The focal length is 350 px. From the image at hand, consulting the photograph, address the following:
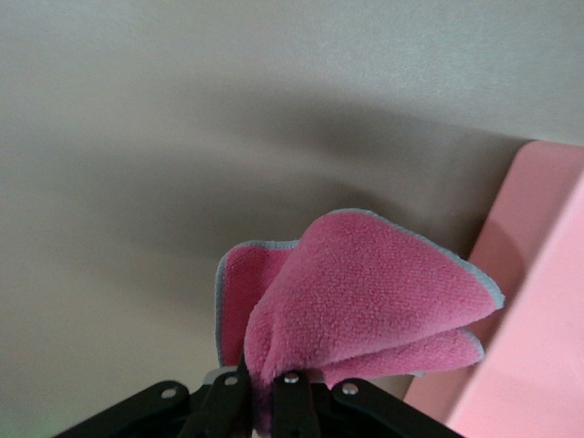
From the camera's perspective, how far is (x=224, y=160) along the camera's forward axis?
0.962ft

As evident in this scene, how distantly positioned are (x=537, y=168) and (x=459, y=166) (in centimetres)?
6.1

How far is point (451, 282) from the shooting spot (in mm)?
144

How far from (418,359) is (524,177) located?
132mm

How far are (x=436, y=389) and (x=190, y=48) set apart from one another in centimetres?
31.2

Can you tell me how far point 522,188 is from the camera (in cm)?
21.0

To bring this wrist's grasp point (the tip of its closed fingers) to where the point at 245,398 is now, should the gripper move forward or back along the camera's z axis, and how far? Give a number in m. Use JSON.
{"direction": "back", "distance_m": 0.054}

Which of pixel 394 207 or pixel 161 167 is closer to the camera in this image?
pixel 394 207

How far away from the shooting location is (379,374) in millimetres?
164

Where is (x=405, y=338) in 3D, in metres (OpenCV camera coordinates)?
(0.044, 0.047, 0.139)

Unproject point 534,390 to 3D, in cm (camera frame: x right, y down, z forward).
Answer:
(17.3, 12.2, 25.2)

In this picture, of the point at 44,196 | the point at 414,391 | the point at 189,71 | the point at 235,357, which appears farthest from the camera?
the point at 44,196

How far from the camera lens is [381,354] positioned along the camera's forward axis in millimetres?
160

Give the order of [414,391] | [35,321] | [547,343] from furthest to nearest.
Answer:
[35,321] → [414,391] → [547,343]

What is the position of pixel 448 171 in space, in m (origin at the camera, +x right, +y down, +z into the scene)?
(0.113, -0.036, 0.259)

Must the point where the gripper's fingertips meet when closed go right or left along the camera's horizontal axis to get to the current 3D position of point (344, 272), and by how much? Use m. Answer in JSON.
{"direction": "right", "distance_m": 0.031}

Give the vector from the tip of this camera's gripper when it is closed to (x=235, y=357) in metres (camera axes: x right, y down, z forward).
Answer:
(-0.018, 0.008, 0.011)

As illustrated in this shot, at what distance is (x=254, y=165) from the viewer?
28.9cm

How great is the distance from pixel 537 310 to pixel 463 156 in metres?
0.113

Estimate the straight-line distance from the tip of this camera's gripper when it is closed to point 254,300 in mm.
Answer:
29

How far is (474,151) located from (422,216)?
0.060m

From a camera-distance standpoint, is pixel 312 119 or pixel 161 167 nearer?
pixel 312 119

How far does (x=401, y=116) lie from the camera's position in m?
0.253

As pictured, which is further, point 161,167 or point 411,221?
point 161,167

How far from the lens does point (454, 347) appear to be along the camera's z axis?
0.168m

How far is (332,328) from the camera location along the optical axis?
12.9 centimetres

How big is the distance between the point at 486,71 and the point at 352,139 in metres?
0.098
